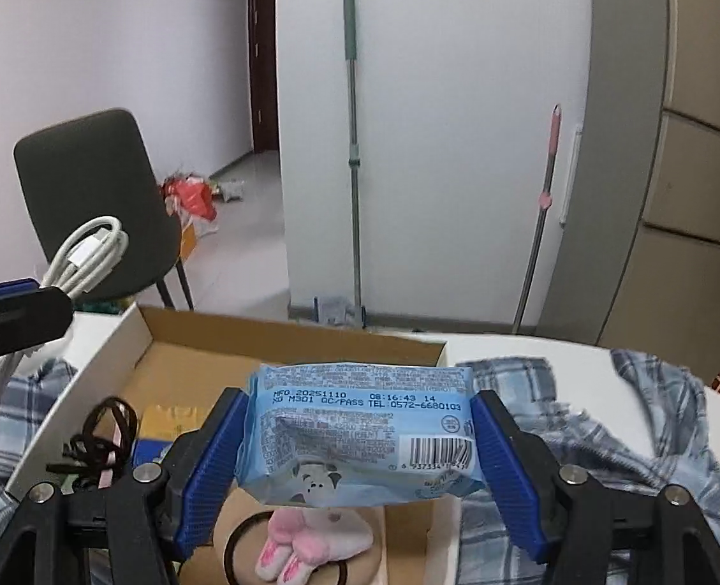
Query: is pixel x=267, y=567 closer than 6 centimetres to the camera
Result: No.
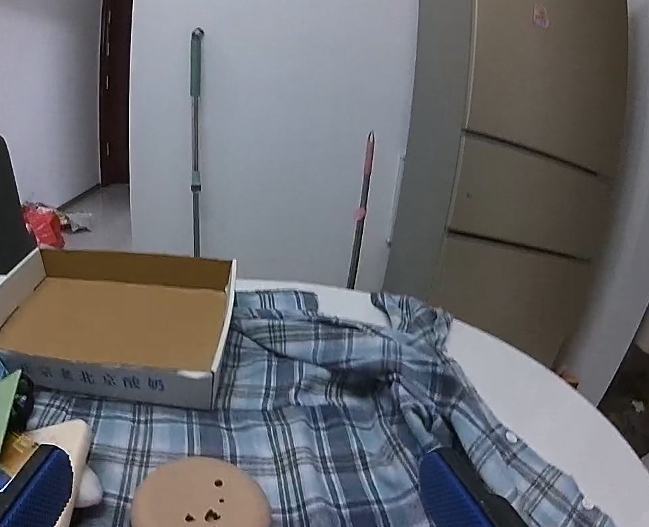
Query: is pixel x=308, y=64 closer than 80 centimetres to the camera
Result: No.
